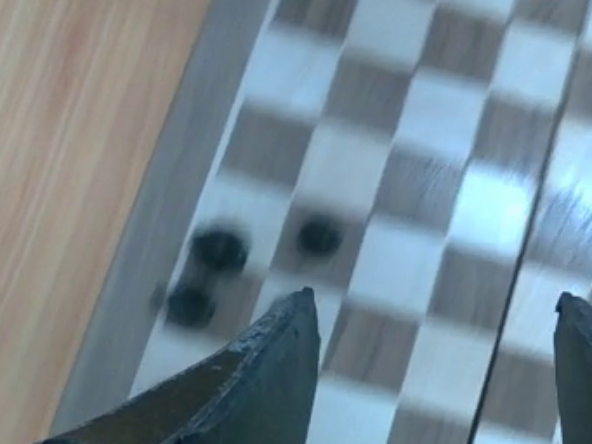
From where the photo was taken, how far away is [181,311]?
284 mm

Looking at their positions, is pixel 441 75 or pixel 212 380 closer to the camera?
pixel 212 380

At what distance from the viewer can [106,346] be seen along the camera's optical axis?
28.7 centimetres

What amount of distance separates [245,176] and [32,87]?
0.105 metres

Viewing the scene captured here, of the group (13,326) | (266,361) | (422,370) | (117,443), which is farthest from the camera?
(13,326)

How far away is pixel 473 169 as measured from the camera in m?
0.281

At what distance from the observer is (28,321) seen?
317mm

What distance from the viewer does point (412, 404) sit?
10.58 inches

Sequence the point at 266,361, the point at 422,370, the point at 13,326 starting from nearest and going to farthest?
the point at 266,361 < the point at 422,370 < the point at 13,326

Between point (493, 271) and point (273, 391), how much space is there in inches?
7.22

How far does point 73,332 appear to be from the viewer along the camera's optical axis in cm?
31.4

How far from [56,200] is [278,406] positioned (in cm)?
23.5

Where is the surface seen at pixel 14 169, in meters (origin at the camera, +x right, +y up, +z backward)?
(-0.110, 0.021, -0.329)

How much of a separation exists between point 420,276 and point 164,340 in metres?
0.096

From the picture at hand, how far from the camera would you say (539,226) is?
0.898 feet

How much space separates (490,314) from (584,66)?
0.106 metres

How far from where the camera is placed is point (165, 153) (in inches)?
11.70

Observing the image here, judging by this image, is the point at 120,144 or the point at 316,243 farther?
the point at 120,144

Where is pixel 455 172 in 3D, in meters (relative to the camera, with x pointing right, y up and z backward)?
(0.061, 0.019, -0.281)

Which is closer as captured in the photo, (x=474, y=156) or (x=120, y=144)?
(x=474, y=156)

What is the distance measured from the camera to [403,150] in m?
0.286

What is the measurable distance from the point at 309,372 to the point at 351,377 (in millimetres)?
137

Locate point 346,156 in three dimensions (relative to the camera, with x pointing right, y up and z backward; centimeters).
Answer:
(2.0, 2.5, -28.8)
